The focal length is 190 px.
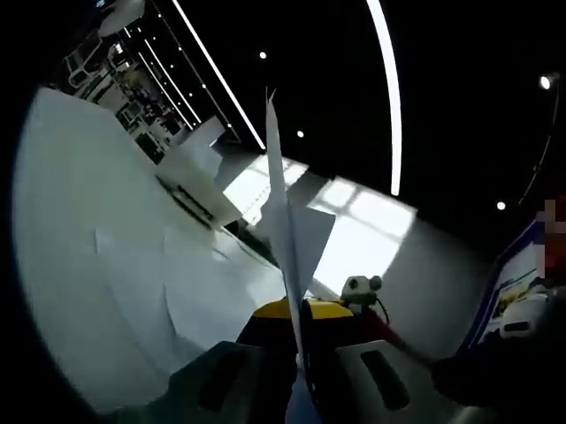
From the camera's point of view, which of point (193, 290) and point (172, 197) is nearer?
point (193, 290)

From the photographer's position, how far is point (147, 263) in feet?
0.52

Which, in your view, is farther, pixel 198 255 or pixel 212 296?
pixel 198 255

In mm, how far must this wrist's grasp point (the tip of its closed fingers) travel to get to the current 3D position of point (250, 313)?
231

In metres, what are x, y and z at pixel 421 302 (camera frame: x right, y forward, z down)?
(1.583, 1.806, 1.152)

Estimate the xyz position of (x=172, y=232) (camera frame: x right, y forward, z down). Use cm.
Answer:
(-25.1, 31.3, 4.0)

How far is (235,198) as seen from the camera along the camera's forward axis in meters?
4.16

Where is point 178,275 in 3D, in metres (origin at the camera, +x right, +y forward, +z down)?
(-0.163, 0.206, 0.085)

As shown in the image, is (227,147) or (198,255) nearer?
(198,255)

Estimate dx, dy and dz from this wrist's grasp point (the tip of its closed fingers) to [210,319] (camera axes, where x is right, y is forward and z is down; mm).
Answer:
(-101, 54, 77)

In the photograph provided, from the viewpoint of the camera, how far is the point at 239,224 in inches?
110.80

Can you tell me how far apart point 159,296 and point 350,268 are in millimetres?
2561

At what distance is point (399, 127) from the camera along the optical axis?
1644 mm

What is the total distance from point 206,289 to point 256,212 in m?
3.49

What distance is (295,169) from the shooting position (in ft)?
13.48

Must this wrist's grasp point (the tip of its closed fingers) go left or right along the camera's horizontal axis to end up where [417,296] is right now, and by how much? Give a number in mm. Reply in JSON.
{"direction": "right", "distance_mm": 1552}

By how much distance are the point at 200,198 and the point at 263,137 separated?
4.11 m

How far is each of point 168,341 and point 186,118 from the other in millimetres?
7149

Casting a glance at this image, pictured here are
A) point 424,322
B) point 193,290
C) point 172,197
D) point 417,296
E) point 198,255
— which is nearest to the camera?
point 193,290

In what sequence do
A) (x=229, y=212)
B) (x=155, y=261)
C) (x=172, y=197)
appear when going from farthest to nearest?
(x=229, y=212)
(x=172, y=197)
(x=155, y=261)

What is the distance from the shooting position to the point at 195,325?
14.5cm

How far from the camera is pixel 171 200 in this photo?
1.637 feet

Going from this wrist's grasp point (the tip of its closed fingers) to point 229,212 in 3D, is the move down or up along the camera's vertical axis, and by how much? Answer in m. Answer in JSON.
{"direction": "up", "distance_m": 0.052}

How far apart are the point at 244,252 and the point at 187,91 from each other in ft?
22.07

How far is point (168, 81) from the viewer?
4286mm

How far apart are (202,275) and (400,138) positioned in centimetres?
217.2

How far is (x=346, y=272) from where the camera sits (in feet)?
7.99
